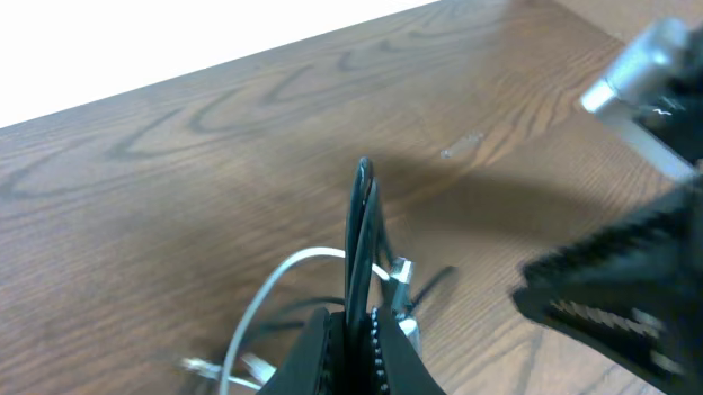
Question: Taking depth into account, what's the distance between point column 232, row 12 and point column 67, row 265? (in cm)
Answer: ~36.9 centimeters

Question: Estimate the true distance between point column 145, row 129 and point column 509, row 252. (in cm)
Answer: ~46.4 centimeters

Question: What's the difference between how far point column 145, row 129 is and how far point column 67, row 265 is from the camera? (in cm)
Answer: ~10.6 centimeters

